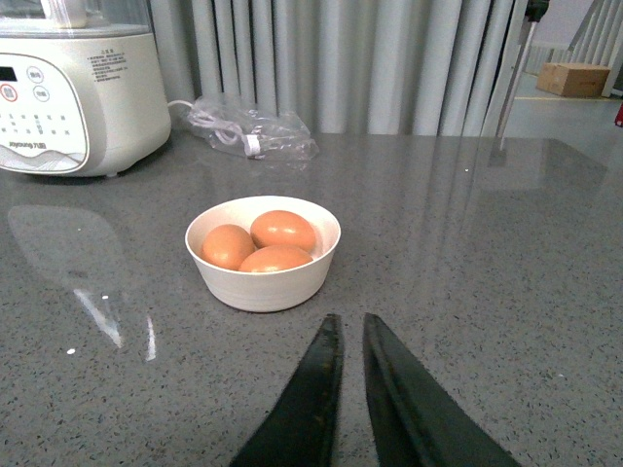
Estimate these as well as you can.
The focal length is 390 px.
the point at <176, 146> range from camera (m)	0.627
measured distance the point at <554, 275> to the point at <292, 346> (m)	0.239
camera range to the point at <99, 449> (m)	0.201
